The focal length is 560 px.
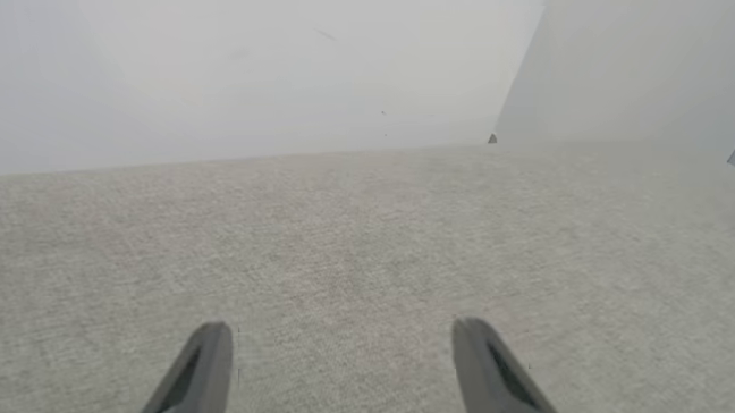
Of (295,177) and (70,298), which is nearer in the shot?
(70,298)

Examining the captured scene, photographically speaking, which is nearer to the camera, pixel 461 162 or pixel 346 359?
pixel 346 359

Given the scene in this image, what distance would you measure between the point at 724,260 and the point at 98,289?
0.959 ft

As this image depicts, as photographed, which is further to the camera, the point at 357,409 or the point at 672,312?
the point at 672,312

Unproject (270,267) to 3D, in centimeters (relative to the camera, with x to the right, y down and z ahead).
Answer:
(-3.4, 2.1, 19.1)

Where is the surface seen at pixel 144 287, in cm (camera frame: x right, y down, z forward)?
(-7.0, 2.5, 16.8)

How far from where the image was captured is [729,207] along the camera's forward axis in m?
0.375

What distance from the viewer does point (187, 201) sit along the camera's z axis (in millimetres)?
217

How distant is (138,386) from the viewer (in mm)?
136

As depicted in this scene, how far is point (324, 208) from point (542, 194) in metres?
0.132

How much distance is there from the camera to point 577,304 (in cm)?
21.5

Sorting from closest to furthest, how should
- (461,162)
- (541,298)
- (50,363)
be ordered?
(50,363), (541,298), (461,162)

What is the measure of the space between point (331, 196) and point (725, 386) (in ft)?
0.543

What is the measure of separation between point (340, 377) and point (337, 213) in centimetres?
9.1

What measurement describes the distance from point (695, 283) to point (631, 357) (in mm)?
86

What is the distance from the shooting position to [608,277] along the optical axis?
241 millimetres

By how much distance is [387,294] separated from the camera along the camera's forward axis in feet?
0.631

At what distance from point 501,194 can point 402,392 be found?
0.160 m

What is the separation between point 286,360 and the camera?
156mm

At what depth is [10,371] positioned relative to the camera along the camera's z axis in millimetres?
131

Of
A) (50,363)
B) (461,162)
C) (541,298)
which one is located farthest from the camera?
(461,162)

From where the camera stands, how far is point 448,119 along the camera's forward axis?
0.618 metres

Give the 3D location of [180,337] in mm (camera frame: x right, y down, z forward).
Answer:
(-53, 37, 153)
